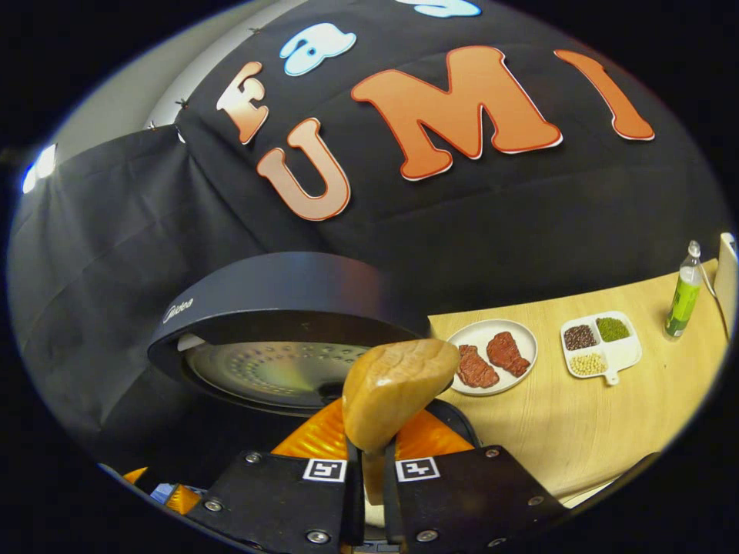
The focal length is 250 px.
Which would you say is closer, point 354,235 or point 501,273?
point 501,273

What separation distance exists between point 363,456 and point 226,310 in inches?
3.50

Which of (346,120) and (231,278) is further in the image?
(346,120)

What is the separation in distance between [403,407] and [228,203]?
0.990 m

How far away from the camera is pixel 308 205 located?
2.190ft

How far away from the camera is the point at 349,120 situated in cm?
46.0

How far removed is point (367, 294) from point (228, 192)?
933 mm

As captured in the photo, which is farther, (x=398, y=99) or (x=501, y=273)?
(x=501, y=273)

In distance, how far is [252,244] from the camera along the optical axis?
861mm

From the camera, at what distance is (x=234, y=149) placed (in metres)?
0.648

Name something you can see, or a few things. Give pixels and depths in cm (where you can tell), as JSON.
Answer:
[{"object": "green bottle", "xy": [681, 296]}, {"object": "wooden spoon", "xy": [396, 388], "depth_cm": 7.1}, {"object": "wooden table", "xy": [604, 415]}]

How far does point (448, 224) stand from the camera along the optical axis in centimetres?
52.5

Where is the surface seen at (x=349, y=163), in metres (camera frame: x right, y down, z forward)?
(-0.047, -0.310, 0.536)

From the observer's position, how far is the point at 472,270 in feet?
1.862

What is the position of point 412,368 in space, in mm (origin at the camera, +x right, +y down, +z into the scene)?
(14, 34, 76)

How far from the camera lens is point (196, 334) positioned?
0.083 meters

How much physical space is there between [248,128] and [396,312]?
2.688 ft

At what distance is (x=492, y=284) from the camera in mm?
565
